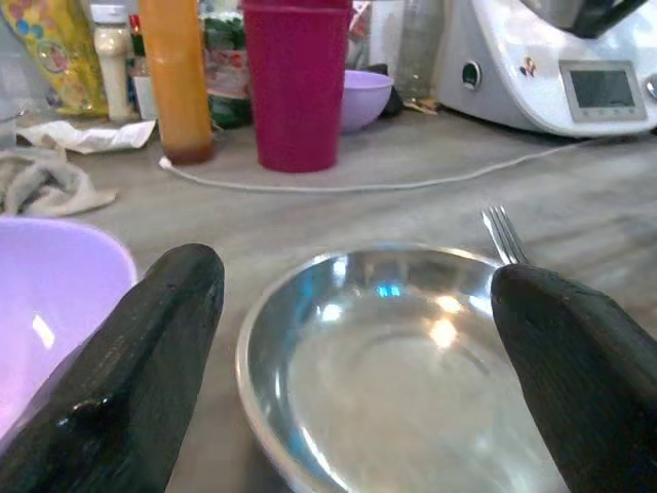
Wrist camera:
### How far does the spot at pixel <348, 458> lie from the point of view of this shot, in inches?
Approx. 6.3 inches.

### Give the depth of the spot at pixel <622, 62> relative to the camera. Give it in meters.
Approx. 0.554 meters.

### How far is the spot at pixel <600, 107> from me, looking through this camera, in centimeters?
Approx. 53.2 centimeters.

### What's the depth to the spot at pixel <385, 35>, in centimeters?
Approx. 63.1 centimeters.

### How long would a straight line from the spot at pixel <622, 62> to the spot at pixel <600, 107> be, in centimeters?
Approx. 8.4 centimeters.

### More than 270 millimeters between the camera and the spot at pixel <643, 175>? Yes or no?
Yes.

